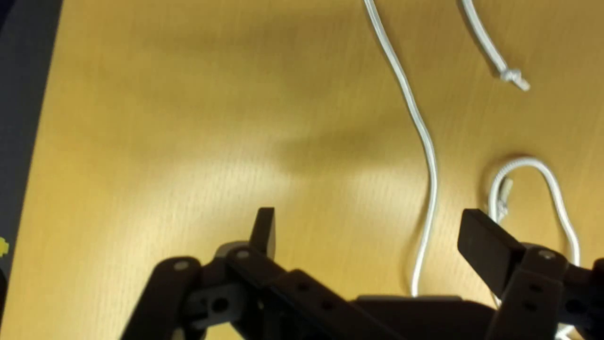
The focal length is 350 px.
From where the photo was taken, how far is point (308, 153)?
0.290 m

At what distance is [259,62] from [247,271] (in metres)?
0.211

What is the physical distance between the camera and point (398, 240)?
0.299m

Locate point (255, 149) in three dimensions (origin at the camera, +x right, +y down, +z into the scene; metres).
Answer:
(-0.040, -0.018, 0.291)

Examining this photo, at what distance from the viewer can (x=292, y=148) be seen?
28.9 centimetres

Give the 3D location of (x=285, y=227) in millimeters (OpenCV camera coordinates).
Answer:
(-16, 49, 301)

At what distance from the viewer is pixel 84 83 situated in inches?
11.37

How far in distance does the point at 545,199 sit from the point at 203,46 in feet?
1.009

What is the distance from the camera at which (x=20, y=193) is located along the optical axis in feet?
1.018

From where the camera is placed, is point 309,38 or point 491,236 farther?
point 309,38

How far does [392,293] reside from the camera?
30.7 cm

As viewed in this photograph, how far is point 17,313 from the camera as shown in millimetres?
329

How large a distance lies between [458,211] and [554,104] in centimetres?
11.2

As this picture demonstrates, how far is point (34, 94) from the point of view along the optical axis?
0.961 feet

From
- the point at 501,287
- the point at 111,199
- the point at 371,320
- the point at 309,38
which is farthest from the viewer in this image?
the point at 111,199

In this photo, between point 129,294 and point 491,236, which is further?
point 129,294

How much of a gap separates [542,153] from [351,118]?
15.8 cm

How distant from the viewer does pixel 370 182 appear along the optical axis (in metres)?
0.291

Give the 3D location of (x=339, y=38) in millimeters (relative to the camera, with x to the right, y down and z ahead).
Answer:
(29, -105, 273)

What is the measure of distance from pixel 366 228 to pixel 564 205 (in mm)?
163

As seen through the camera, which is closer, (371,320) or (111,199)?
(371,320)

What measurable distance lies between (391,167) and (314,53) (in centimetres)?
11.2

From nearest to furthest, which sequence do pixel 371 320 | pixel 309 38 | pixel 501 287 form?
pixel 371 320 < pixel 501 287 < pixel 309 38
